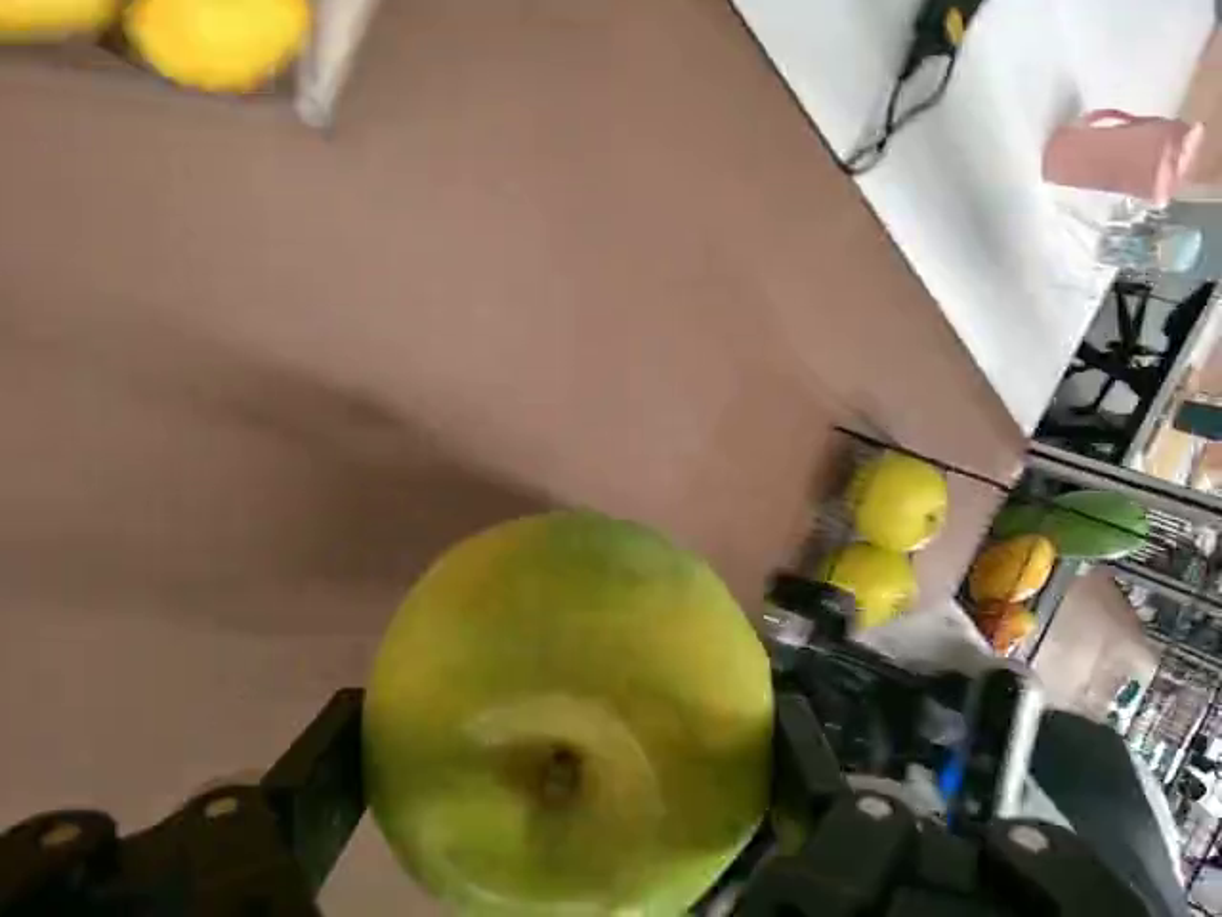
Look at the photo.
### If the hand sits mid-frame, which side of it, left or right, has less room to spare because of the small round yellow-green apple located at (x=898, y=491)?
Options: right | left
right

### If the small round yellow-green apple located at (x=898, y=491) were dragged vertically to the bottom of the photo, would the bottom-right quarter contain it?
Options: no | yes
yes

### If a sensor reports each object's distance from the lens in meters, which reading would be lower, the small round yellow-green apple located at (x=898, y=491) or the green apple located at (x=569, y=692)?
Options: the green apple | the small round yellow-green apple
the green apple

